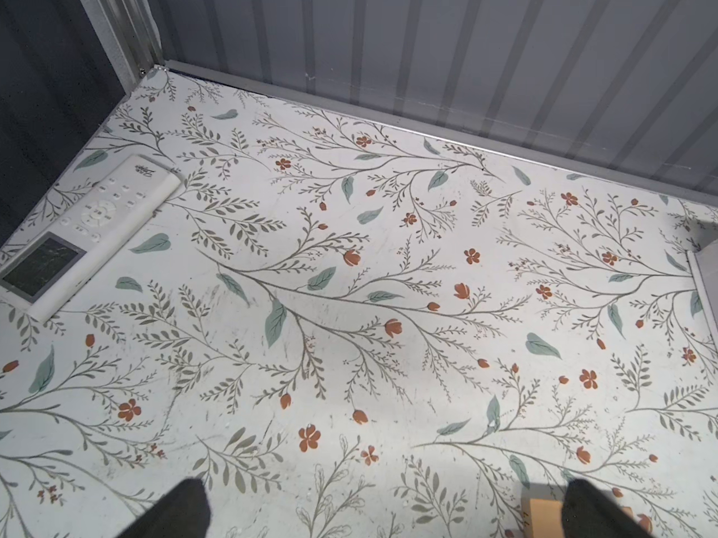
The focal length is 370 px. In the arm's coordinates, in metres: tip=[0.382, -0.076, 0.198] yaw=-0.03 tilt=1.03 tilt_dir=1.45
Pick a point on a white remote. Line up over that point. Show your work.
White remote: at (48, 270)
Going straight down, the gripper lands at: (343, 518)
Gap right in the picture ≈ -0.236 m
Gap up in the picture ≈ 0.155 m
Picture right, in the arm's axes = (cos(yaw), sin(yaw)) = (cos(-0.03), sin(-0.03)) = (1.000, -0.030)
Picture up, in the arm's axes = (-sin(yaw), cos(yaw)) = (0.030, 1.000)
Move = gap right · picture right + gap up · picture up = -0.236 · (1.000, -0.030) + 0.155 · (0.030, 1.000) = (-0.231, 0.162) m
Goal = tip + move = (0.382, -0.076) + (-0.231, 0.162) = (0.151, 0.086) m
Distance to move = √((-0.231)² + 0.162²) = 0.282 m
Lined up already (within 0.02 m)? 0.282 ≥ 0.02, so no
